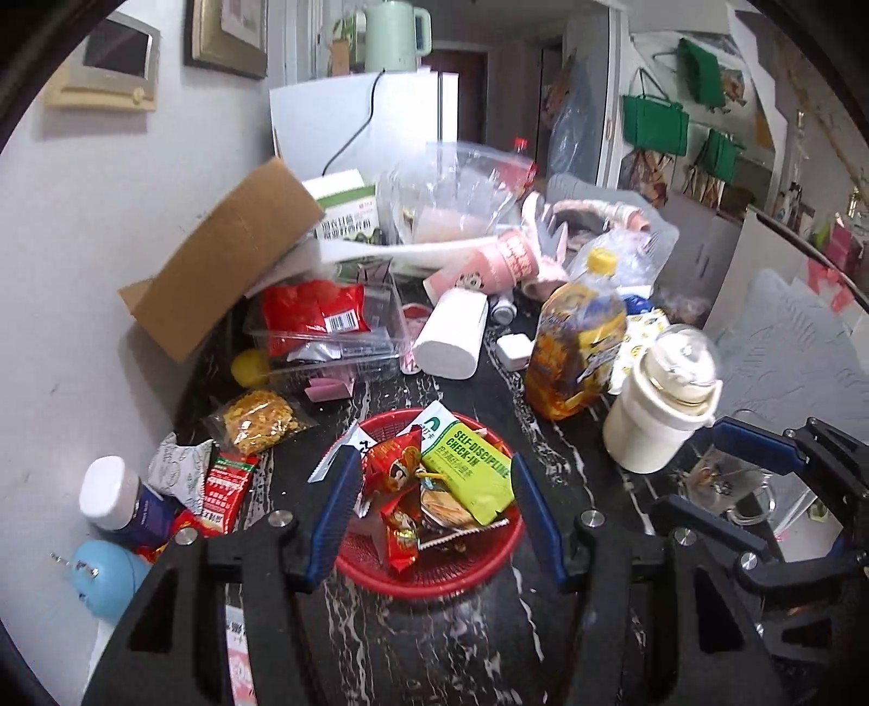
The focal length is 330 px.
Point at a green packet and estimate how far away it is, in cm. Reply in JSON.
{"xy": [475, 471], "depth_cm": 24.6}
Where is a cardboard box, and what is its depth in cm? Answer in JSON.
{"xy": [270, 209], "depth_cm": 27.0}
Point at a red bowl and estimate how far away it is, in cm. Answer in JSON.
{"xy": [439, 574], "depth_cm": 23.1}
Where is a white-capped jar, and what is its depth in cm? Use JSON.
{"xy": [671, 390], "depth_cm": 23.9}
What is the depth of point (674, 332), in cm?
25.3
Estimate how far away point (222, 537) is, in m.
0.069
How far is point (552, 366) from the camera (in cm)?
33.5
